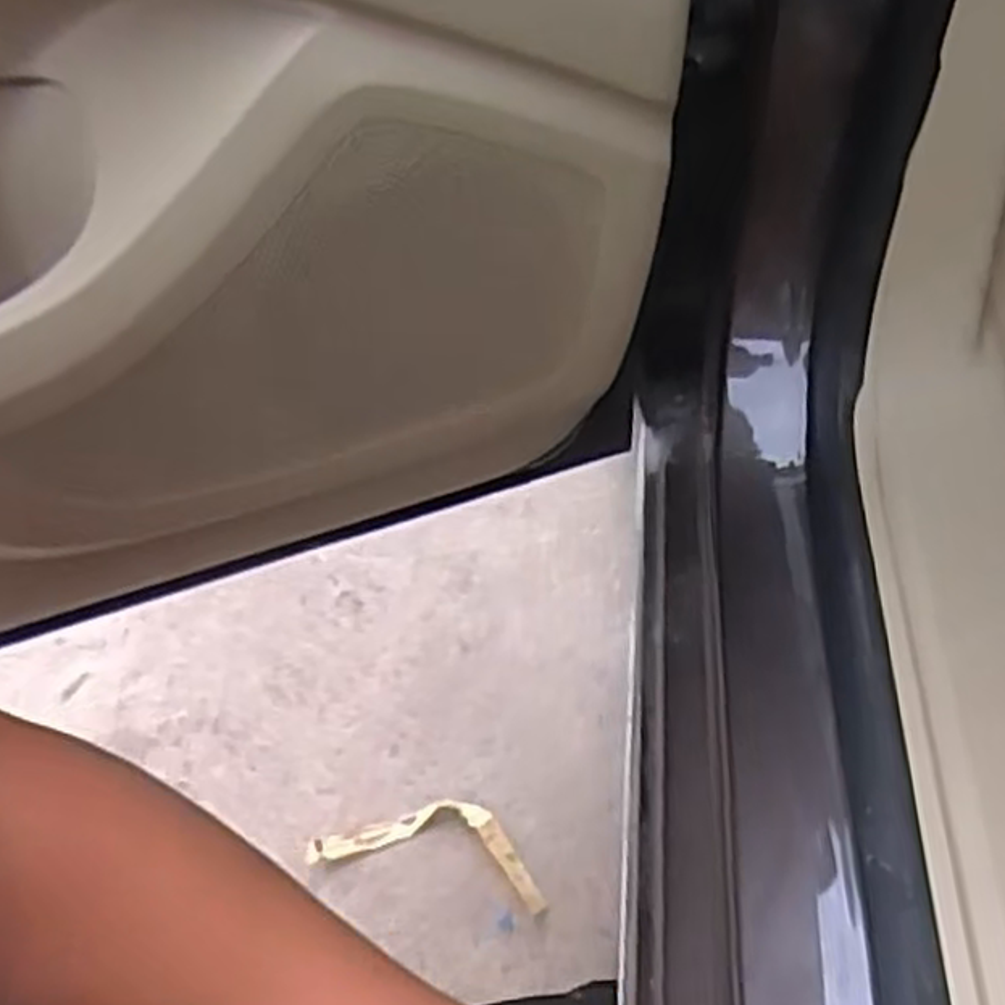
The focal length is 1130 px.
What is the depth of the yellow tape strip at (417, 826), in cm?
90.8
